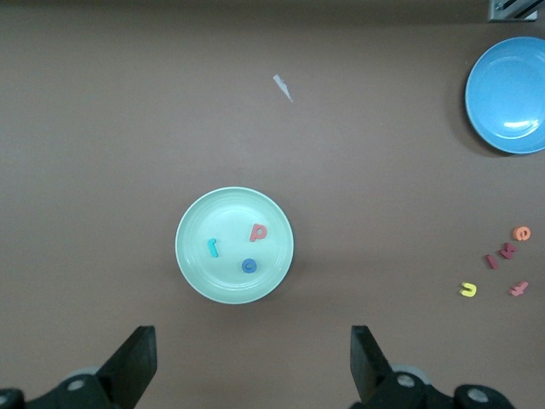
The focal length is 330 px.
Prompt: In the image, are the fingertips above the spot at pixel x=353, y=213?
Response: no

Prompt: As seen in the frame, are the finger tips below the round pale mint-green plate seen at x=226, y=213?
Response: yes

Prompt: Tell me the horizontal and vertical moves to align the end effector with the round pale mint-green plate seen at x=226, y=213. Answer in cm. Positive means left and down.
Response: [7.5, -1.8]

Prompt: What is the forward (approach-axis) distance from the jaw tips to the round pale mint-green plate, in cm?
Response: 40.8

